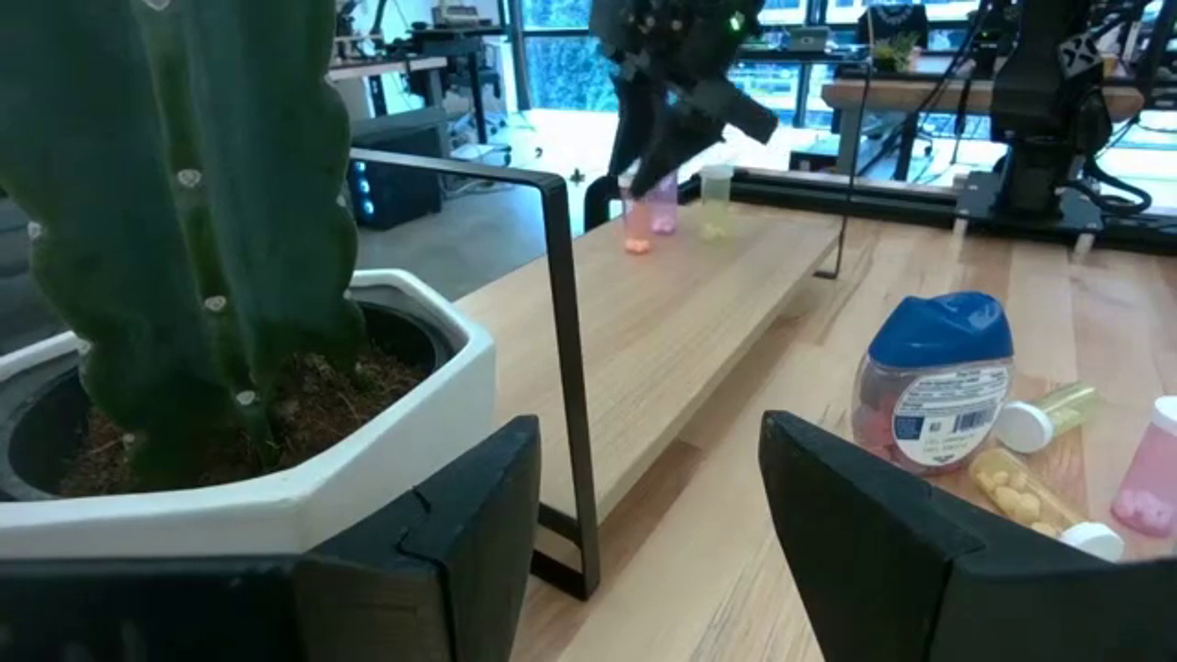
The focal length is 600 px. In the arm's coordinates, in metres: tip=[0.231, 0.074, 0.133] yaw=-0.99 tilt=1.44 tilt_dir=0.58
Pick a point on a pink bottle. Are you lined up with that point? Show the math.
Pink bottle: at (1146, 499)
Spot straight below the gripper: below the picture
Error right in the picture ≈ 0.243 m
Error up in the picture ≈ 0.123 m
Picture right, in the arm's axes = (cos(yaw), sin(yaw)) = (cos(-0.99), sin(-0.99)) = (0.549, -0.836)
Picture up, in the arm's axes = (-sin(yaw), cos(yaw)) = (0.836, 0.549)
Move = error right × picture right + error up × picture up = 0.243 × (0.549, -0.836) + 0.123 × (0.836, 0.549) = (0.236, -0.136) m
New position = tip + move = (0.231, 0.074) + (0.236, -0.136) = (0.467, -0.062) m
Distance to move = √(0.236² + (-0.136)²) = 0.272 m
Lined up (within 0.02 m)? 0.272 ≥ 0.02, so no
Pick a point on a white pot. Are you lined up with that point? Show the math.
White pot: at (276, 513)
Spot straight below the gripper: below the picture
Error right in the picture ≈ -0.073 m
Error up in the picture ≈ -0.001 m
Picture right, in the arm's axes = (cos(yaw), sin(yaw)) = (cos(-0.99), sin(-0.99)) = (0.549, -0.836)
Picture up, in the arm's axes = (-sin(yaw), cos(yaw)) = (0.836, 0.549)
Move = error right × picture right + error up × picture up = -0.073 × (0.549, -0.836) + (-0.001) × (0.836, 0.549) = (-0.041, 0.060) m
New position = tip + move = (0.231, 0.074) + (-0.041, 0.060) = (0.190, 0.134) m
Distance to move = √((-0.041)² + 0.060²) = 0.073 m
Lined up (within 0.02 m)? 0.073 ≥ 0.02, so no
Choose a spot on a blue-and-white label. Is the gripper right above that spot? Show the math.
Blue-and-white label: at (946, 407)
Spot straight below the gripper: below the picture
Error right in the picture ≈ 0.158 m
Error up in the picture ≈ 0.153 m
Picture right, in the arm's axes = (cos(yaw), sin(yaw)) = (cos(-0.99), sin(-0.99)) = (0.549, -0.836)
Picture up, in the arm's axes = (-sin(yaw), cos(yaw)) = (0.836, 0.549)
Move = error right × picture right + error up × picture up = 0.158 × (0.549, -0.836) + 0.153 × (0.836, 0.549) = (0.215, -0.048) m
New position = tip + move = (0.231, 0.074) + (0.215, -0.048) = (0.446, 0.026) m
Distance to move = √(0.215² + (-0.048)²) = 0.220 m
Lined up (within 0.02 m)? 0.220 ≥ 0.02, so no
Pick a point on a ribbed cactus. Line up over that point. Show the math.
Ribbed cactus: at (173, 118)
Spot straight below the gripper: below the picture
Error right in the picture ≈ -0.089 m
Error up in the picture ≈ 0.028 m
Picture right, in the arm's axes = (cos(yaw), sin(yaw)) = (cos(-0.99), sin(-0.99)) = (0.549, -0.836)
Picture up, in the arm's axes = (-sin(yaw), cos(yaw)) = (0.836, 0.549)
Move = error right × picture right + error up × picture up = -0.089 × (0.549, -0.836) + 0.028 × (0.836, 0.549) = (-0.025, 0.090) m
New position = tip + move = (0.231, 0.074) + (-0.025, 0.090) = (0.206, 0.164) m
Distance to move = √((-0.025)² + 0.090²) = 0.093 m
Lined up to begin with (within 0.02 m)? 0.093 ≥ 0.02, so no
